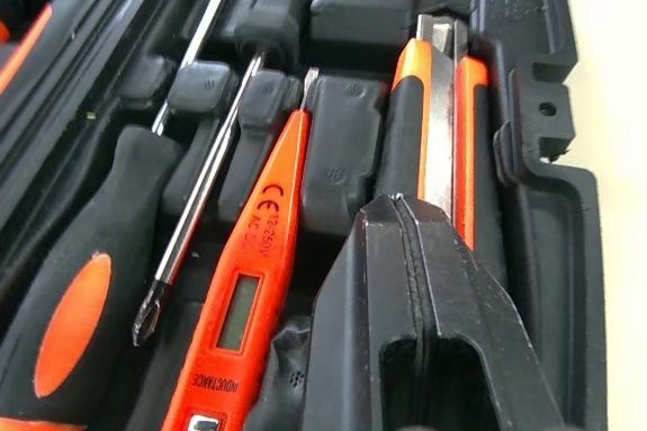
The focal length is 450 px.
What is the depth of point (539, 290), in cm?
9.8
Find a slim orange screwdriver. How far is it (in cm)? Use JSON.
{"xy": [221, 377], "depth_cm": 9.3}
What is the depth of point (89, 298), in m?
0.099
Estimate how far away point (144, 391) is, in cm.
9.8
